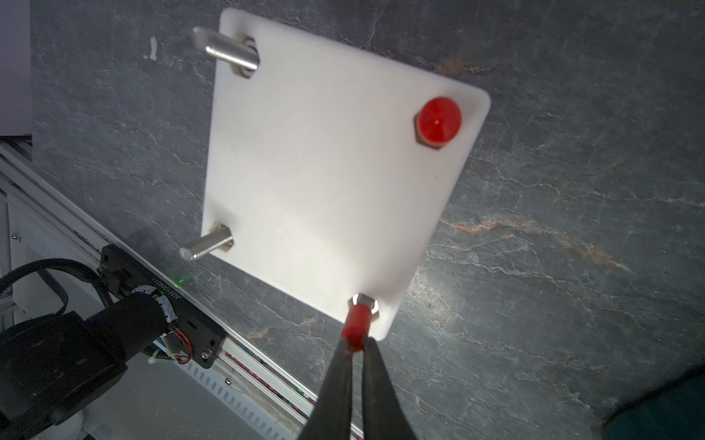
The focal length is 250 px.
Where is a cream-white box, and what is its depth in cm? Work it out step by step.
Position in the image: (324, 171)
Opposite edges: (257, 278), (360, 49)
Apparent size = sqrt((360 - 257)^2 + (278 - 49)^2) = 251 px
Actual size: about 10.8 cm
Distance = focal length * actual size / apparent size = 250 * 10.8 / 251 = 10.8 cm
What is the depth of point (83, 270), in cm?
31.9
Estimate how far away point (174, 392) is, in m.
0.39
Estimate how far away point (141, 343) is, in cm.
28.9
